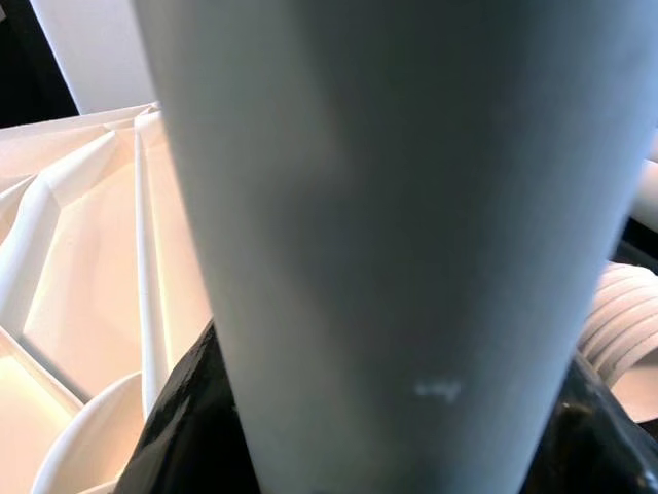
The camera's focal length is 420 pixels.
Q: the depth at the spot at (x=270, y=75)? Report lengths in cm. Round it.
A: Depth: 6 cm.
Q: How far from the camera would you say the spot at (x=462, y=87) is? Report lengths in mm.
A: The spot at (x=462, y=87) sits about 42 mm away.
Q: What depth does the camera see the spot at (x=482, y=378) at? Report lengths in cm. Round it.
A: The spot at (x=482, y=378) sits about 6 cm away.
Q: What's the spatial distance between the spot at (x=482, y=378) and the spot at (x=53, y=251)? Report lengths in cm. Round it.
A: Around 27 cm, point to point.
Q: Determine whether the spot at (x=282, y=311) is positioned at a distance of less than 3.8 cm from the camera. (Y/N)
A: N
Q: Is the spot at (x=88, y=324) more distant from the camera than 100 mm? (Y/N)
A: Y
